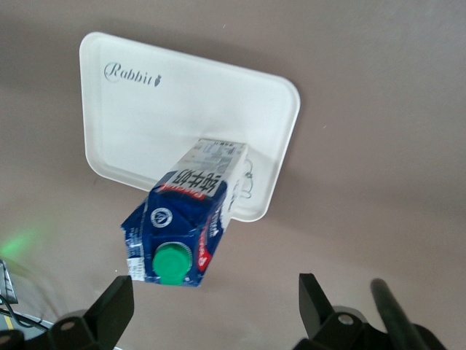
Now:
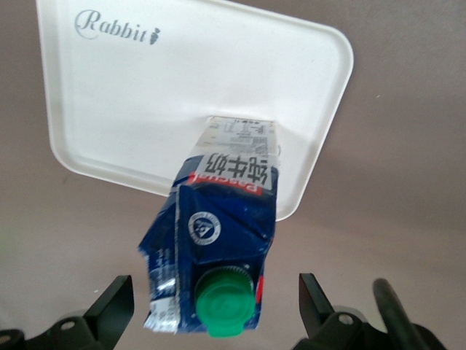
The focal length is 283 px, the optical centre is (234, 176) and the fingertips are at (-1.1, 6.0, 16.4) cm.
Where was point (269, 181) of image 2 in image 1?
[214, 190]
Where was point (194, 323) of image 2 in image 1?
[154, 275]
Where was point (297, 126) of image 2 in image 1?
[263, 148]
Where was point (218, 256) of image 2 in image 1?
[168, 235]
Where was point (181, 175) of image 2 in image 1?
[158, 184]
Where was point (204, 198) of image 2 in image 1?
[164, 200]
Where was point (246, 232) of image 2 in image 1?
[186, 222]
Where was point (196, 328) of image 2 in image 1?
[157, 280]
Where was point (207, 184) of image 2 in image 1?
[169, 191]
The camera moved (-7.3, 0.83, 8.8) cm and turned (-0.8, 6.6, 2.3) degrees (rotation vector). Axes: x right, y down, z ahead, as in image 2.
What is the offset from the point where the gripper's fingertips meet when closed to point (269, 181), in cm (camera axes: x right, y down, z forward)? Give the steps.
Same point in image 1: (214, 190)
Lens distortion: small
With the camera's turn undone = (214, 190) rotated by (0.8, -6.6, -2.3) degrees = (181, 188)
Shift in x = 181 - 269 = -88 px
Pixels from centre = 181 - 234 = -53 px
Depth = (focal length * move right - pixels from centre * move ahead) / shift = (283 * (-7.3) - (-53) * 8.8) / (-88) = (-2065.9 - (-466.4)) / (-88) = -1599.5 / (-88) = 18.2 cm
Right of the camera = (x - centre x) * depth / focal length = (269 - 234) * 18.2 / 283 = 2.3 cm
Down from the camera = (y - centre y) * depth / focal length = (181 - 176) * 18.2 / 283 = 0.3 cm
Offset = (right, down, depth) - fingertips = (2.3, 0.3, 18.2) - (-1.1, 6.0, 16.4) = (3.4, -5.7, 1.8) cm
Would closing now pinch that exact spot? no
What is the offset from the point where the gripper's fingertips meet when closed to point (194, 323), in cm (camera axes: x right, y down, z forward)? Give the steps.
Same point in image 1: (154, 275)
Lens distortion: small
With the camera's turn undone = (154, 275) rotated by (0.8, -6.6, -2.3) degrees = (122, 278)
Shift in x = 122 - 194 = -72 px
Pixels from centre = 122 - 234 = -112 px
Depth = (focal length * move right - pixels from centre * move ahead) / shift = (283 * (-7.3) - (-112) * 8.8) / (-72) = (-2065.9 - (-985.6)) / (-72) = -1080.3 / (-72) = 15.0 cm
Right of the camera = (x - centre x) * depth / focal length = (194 - 234) * 15.0 / 283 = -2.1 cm
Down from the camera = (y - centre y) * depth / focal length = (323 - 176) * 15.0 / 283 = 7.8 cm
Offset = (right, down, depth) - fingertips = (-2.1, 7.8, 15.0) - (-1.1, 6.0, 16.4) = (-1.0, 1.8, -1.4) cm
Would closing now pinch that exact spot? maybe
